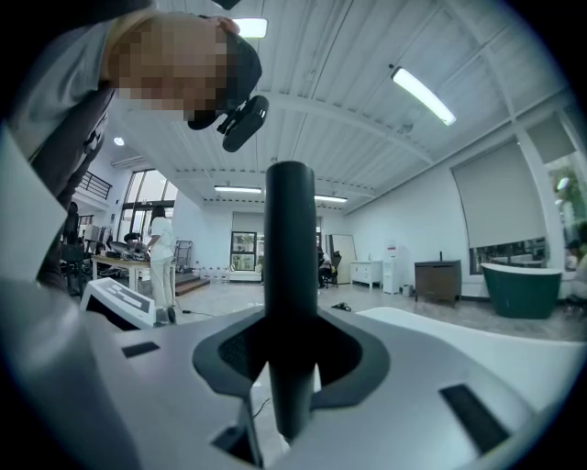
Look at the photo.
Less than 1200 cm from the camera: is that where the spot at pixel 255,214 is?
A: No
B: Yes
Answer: B
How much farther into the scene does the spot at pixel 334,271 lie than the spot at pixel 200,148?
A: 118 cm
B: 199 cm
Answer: B
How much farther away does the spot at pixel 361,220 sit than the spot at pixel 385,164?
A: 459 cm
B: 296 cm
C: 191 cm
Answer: C
